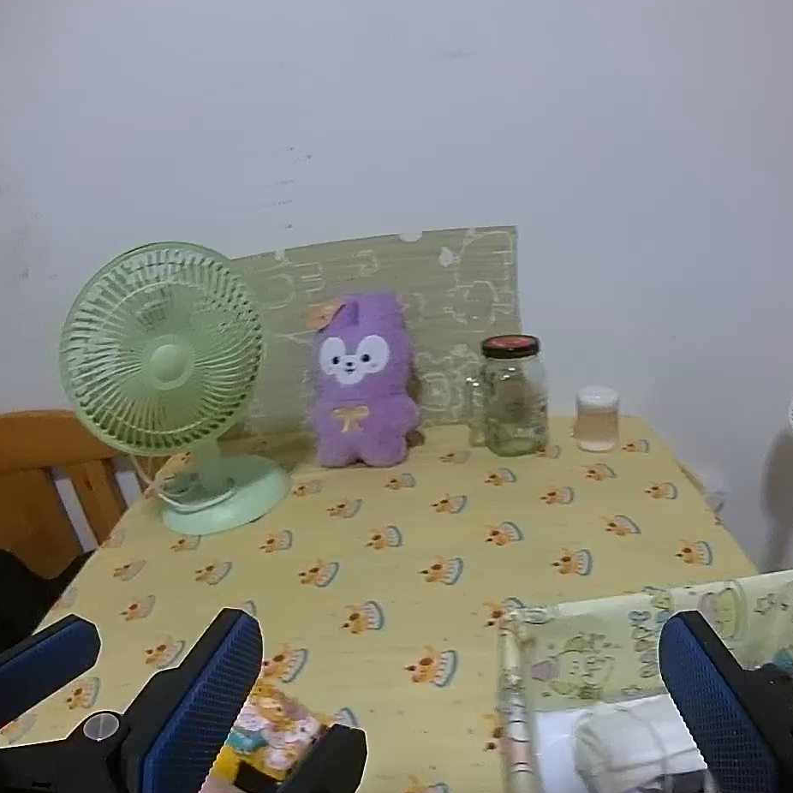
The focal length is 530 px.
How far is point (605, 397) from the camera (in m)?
0.639
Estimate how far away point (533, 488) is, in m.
0.593
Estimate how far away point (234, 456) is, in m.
0.722
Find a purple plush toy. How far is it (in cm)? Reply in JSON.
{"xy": [366, 411], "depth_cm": 64.2}
